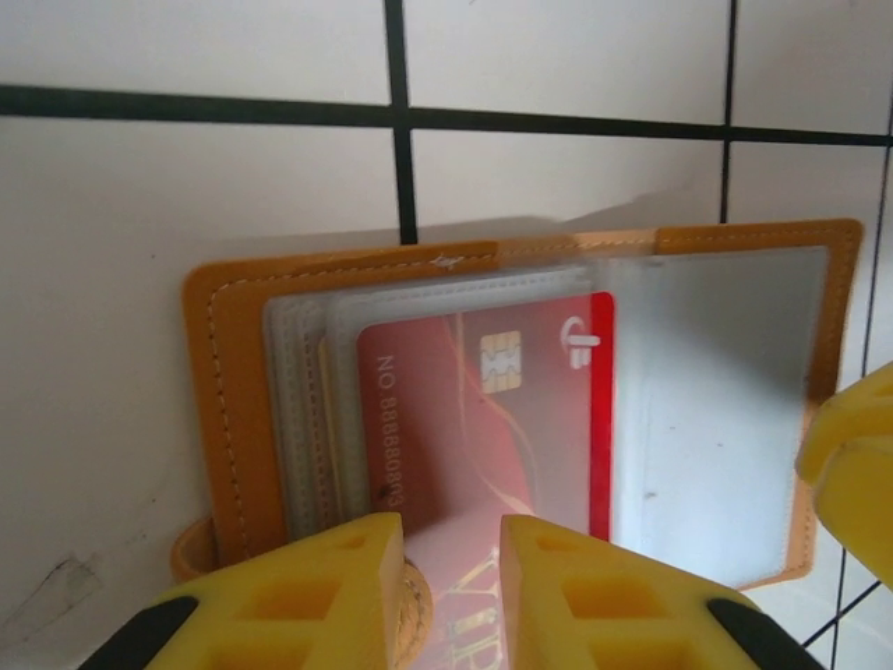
So, is the red card at 475,405 more than 0.007 metres away from the straight line the gripper's pointing along?
Yes
Does the orange-brown holder at 230,405 show up to the left of the hand in the frame?
Yes
Should the gripper move down or up in the image if it needs to close in on the orange-brown holder at 230,405?
Up
